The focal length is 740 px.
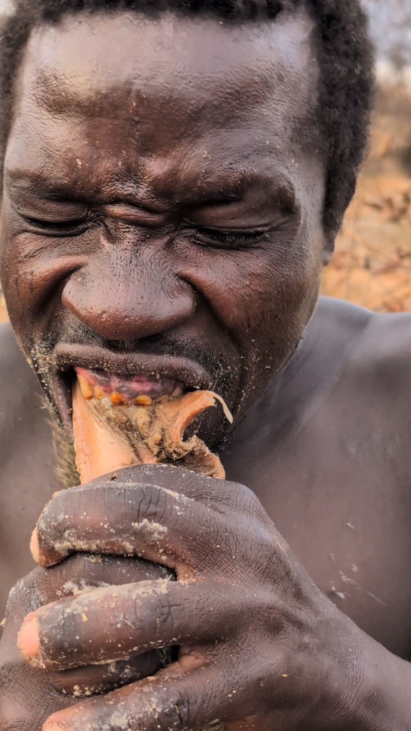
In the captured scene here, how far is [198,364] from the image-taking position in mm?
1297

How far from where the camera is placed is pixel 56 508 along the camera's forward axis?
980 mm

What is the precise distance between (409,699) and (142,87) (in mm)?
1146

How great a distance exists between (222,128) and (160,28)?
7.7 inches

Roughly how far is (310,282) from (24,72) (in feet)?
2.21

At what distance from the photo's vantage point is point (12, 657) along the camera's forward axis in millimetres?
1080

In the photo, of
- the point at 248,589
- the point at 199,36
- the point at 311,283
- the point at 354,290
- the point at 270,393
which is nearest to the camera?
the point at 248,589

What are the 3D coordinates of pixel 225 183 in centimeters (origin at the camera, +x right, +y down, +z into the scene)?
(3, -30, 122)

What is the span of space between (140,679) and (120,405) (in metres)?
0.44

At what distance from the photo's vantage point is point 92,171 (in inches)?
47.6

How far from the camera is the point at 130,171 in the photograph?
1.19 metres

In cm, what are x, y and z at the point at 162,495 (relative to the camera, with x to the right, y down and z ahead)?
(-6, 17, 98)

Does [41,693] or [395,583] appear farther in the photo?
[395,583]

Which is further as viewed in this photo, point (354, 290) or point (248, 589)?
point (354, 290)

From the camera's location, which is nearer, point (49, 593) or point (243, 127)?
point (49, 593)

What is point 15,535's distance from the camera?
1.66m

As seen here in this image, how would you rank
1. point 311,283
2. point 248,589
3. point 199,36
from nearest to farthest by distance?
point 248,589, point 199,36, point 311,283

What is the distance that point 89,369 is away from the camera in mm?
1297

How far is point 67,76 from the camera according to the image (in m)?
1.24

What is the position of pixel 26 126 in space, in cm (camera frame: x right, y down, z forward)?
(-31, -42, 130)

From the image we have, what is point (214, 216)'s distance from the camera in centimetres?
125

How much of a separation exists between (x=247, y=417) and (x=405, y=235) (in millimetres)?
10078

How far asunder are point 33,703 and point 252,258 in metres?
0.78
